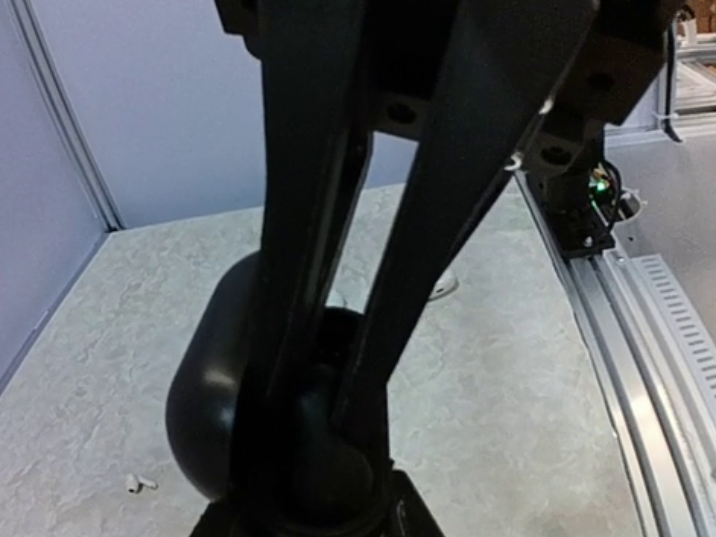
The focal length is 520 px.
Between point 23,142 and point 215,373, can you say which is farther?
point 23,142

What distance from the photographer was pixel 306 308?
0.249 ft

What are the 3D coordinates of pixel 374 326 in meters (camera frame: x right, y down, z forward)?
(0.002, 0.008, 0.075)

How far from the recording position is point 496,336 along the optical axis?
1.653ft

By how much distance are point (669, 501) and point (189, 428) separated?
1.301 feet

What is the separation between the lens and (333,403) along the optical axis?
87mm

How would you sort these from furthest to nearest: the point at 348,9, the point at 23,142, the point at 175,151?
the point at 175,151 > the point at 23,142 > the point at 348,9

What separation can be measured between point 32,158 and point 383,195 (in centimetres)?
57.9

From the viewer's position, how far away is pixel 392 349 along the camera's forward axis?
7.7 centimetres

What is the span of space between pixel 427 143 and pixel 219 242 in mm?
730

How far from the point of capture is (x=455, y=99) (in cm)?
6.4

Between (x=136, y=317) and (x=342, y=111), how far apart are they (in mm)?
657

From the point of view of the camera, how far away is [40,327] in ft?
2.24

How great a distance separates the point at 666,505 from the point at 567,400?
5.20 inches

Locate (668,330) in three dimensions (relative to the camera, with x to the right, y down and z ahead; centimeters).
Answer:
(30.7, 6.6, 45.1)

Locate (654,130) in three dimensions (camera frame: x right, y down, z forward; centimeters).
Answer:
(50.9, -22.3, 76.4)

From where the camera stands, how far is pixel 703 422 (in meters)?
0.36

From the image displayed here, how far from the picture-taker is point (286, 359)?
0.256 feet

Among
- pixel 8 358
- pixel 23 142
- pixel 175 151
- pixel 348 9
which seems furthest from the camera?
pixel 175 151

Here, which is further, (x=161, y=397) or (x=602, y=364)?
(x=161, y=397)

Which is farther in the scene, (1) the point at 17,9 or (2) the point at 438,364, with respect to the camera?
(1) the point at 17,9

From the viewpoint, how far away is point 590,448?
381mm

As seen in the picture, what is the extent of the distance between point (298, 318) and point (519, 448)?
38.1cm
